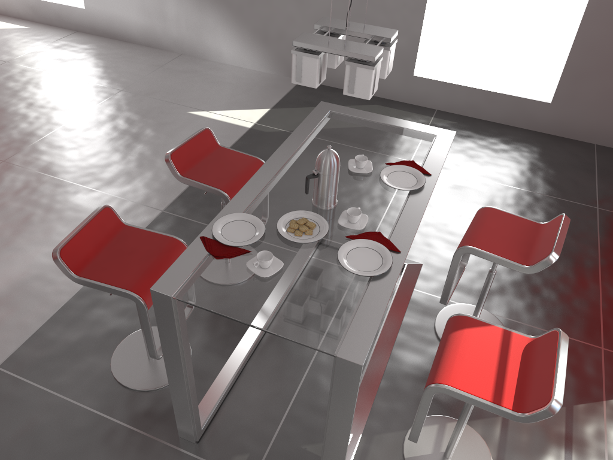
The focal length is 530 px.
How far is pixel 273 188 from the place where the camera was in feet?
7.91

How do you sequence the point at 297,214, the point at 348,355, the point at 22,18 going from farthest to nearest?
the point at 22,18 > the point at 297,214 > the point at 348,355

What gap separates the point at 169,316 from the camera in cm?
195

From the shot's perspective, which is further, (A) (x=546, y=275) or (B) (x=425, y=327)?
(A) (x=546, y=275)

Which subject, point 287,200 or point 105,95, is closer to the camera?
point 287,200

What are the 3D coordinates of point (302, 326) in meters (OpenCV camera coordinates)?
(-0.01, 0.32, 1.79)

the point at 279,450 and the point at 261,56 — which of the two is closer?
the point at 279,450

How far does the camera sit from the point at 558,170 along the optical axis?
457 cm

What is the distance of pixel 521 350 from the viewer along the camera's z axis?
2092 mm

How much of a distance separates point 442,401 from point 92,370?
1.83m

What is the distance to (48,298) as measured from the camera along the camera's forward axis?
3161 mm

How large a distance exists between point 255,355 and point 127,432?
74 centimetres

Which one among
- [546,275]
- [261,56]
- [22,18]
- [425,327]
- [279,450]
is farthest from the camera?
[22,18]

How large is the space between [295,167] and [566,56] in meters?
3.47

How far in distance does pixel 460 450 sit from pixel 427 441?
15 cm

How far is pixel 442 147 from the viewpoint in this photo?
109 inches

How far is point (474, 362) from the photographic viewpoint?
2.03 m

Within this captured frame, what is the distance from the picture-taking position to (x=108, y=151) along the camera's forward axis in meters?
4.46

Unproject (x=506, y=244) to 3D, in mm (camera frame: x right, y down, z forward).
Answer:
(978, 72, 2592)

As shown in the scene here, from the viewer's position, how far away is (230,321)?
309cm

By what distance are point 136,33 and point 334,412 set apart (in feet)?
18.6

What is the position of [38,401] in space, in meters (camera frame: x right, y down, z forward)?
(-1.33, 0.85, 2.64)

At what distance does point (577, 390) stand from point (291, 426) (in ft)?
5.06
